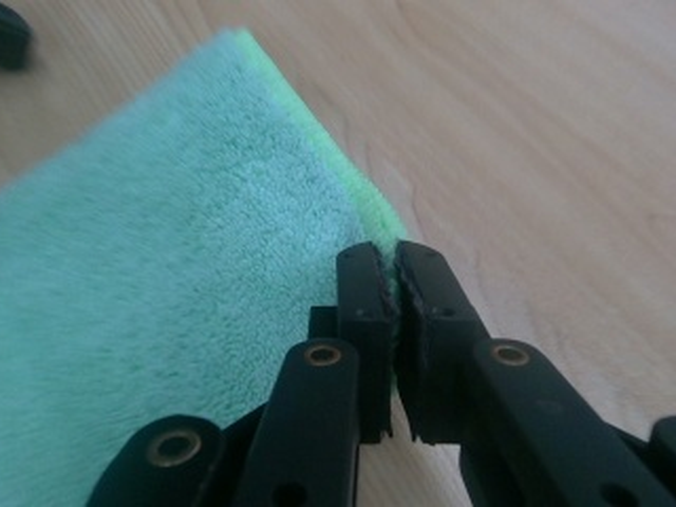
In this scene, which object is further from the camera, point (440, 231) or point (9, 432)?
point (440, 231)

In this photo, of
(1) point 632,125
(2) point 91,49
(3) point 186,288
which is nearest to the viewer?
(3) point 186,288

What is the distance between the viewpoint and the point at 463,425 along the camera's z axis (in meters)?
0.074

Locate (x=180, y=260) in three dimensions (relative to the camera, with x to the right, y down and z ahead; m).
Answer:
(-0.044, 0.002, 0.130)

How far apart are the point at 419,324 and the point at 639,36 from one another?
165 mm

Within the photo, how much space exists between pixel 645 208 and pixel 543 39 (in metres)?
0.076

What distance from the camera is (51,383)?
113 mm

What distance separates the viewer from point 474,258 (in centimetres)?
14.0

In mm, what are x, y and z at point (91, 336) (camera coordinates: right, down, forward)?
(-64, 22, 120)

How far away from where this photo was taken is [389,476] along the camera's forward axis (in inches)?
4.64

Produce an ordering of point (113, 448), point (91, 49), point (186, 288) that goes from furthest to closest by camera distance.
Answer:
1. point (91, 49)
2. point (186, 288)
3. point (113, 448)

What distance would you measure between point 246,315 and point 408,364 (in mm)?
51

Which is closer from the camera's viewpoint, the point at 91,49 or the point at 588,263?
the point at 588,263

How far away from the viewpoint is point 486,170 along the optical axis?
15.2cm

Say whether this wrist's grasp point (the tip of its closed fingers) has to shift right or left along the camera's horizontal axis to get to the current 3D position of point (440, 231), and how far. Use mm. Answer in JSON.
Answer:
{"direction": "right", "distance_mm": 21}

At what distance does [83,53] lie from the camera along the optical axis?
18.6cm

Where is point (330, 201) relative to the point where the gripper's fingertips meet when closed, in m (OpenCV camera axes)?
(-0.013, -0.022, 0.026)

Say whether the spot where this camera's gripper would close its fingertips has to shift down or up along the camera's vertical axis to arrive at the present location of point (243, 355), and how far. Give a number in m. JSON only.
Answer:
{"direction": "down", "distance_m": 0.019}

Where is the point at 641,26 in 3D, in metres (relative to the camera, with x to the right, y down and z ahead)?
(0.116, -0.087, 0.172)

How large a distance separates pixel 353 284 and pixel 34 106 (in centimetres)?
16.2

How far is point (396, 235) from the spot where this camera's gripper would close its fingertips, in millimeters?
22

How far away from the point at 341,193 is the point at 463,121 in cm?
5.5

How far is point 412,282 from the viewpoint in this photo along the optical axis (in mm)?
88

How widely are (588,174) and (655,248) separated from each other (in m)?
0.031

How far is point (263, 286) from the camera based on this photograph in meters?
0.123

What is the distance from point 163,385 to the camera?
0.361 feet
